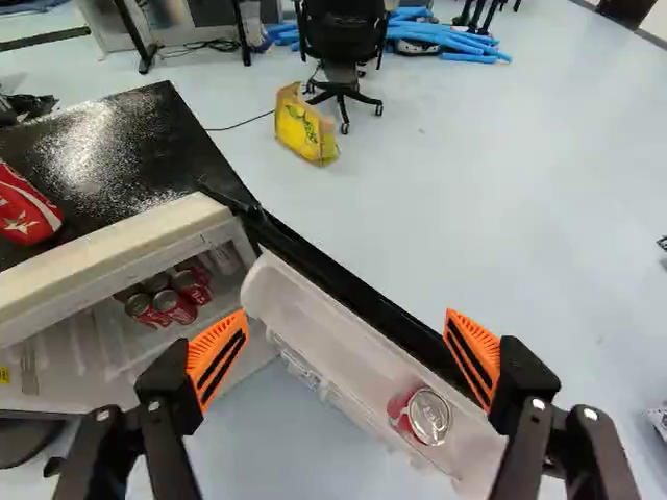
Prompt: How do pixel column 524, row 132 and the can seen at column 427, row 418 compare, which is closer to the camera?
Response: can seen at column 427, row 418

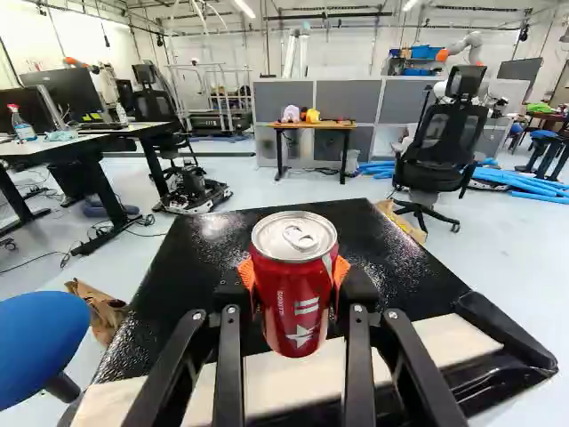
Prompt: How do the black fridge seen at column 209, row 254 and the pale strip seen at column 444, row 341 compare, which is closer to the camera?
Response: pale strip

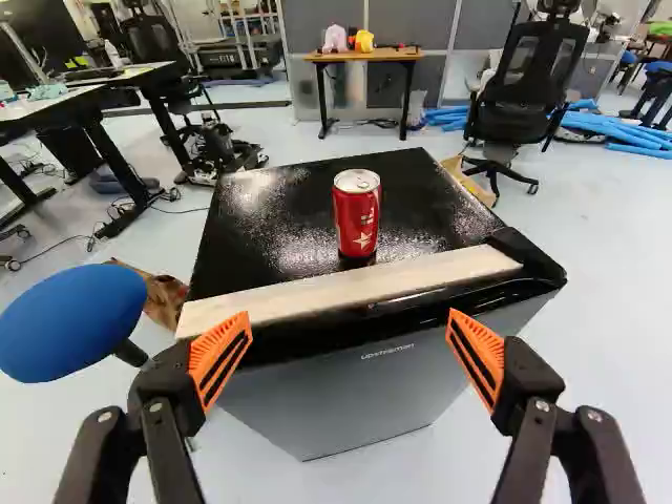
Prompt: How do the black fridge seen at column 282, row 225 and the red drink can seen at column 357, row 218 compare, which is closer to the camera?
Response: red drink can

